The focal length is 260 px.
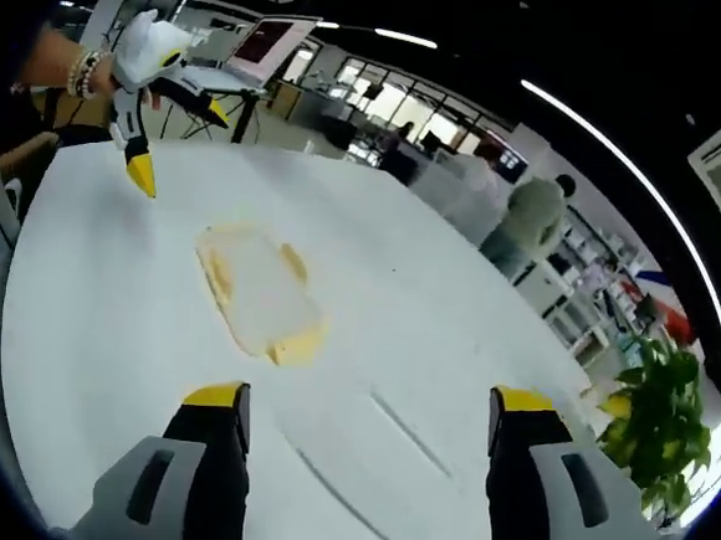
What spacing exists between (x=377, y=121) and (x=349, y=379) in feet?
19.89

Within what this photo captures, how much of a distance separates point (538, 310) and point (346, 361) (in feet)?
9.21

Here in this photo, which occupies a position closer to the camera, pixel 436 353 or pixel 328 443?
pixel 328 443

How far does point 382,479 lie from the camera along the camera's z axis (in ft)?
0.59

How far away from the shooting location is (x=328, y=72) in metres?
5.03

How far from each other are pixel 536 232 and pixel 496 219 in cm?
108.4

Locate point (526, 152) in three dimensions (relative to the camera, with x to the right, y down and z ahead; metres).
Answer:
(3.553, -2.559, 4.430)

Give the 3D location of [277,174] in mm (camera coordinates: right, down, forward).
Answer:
(-185, -214, 542)

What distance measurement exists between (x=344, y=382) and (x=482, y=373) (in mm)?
254

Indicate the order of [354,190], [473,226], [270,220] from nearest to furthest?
[270,220] → [354,190] → [473,226]

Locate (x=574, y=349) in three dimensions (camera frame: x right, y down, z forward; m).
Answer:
(2.351, 0.865, 2.081)

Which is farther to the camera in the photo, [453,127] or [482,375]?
[453,127]

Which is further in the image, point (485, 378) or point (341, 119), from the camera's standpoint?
point (341, 119)

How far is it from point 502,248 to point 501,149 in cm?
144.4

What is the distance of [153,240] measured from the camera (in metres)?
0.24

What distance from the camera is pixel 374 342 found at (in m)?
0.32

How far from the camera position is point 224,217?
13.47 inches

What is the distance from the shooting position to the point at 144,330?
17.1 cm

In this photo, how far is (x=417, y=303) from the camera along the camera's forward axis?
0.43 metres

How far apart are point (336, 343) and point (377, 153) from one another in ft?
16.87

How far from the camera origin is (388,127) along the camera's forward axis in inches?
204.58

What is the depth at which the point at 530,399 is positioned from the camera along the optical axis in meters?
0.08

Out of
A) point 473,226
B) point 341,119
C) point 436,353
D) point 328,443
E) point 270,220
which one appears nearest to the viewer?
point 328,443
